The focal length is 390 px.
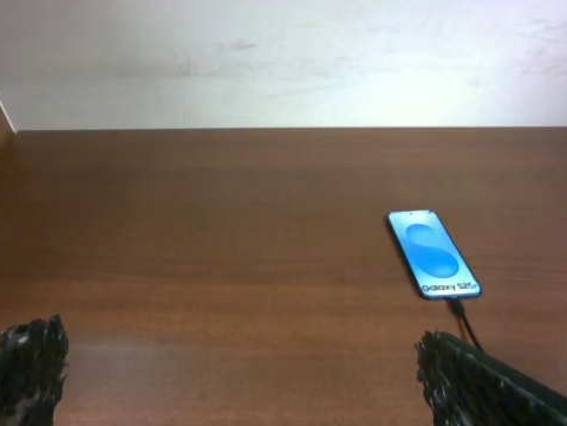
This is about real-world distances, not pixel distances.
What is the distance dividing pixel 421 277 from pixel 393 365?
131 mm

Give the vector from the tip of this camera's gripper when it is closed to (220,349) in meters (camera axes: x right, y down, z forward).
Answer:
(-0.062, 0.119, 0.330)

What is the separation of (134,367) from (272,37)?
59.2 cm

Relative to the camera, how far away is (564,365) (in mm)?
436

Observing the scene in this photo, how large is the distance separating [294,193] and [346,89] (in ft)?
0.89

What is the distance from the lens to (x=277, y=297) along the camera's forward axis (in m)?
0.48

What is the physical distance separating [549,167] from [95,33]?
2.846 feet

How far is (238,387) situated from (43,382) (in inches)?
13.50

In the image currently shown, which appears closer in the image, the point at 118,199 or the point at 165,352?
the point at 165,352

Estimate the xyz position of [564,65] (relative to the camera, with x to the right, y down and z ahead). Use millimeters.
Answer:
(530, -279, 772)

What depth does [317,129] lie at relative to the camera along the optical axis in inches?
32.38

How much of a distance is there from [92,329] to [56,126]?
0.55m

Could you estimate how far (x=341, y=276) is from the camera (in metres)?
0.52

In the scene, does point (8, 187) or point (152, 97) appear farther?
point (152, 97)

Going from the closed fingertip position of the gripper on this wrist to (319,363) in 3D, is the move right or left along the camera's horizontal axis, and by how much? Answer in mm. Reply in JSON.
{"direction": "right", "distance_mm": 48}

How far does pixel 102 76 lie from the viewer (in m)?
0.73

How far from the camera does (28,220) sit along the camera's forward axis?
1.879ft

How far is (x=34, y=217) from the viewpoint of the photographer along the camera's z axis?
57.8 centimetres

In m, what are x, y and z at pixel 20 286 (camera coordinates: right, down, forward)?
(-0.347, 0.098, 0.475)

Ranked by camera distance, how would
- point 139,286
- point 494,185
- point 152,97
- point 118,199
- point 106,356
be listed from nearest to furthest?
point 106,356, point 139,286, point 118,199, point 494,185, point 152,97

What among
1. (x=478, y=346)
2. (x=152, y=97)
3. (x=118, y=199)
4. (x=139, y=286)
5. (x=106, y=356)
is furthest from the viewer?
(x=152, y=97)

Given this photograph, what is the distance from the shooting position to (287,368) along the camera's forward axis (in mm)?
414

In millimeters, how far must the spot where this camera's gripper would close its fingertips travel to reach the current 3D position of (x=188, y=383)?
344

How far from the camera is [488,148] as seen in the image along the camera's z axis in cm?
78.3

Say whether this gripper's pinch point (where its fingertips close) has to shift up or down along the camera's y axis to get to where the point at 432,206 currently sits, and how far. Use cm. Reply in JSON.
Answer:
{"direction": "up", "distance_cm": 4.4}

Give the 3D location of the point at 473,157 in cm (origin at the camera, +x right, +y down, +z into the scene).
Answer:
(35.5, -10.4, 75.4)

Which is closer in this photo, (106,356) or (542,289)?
(106,356)
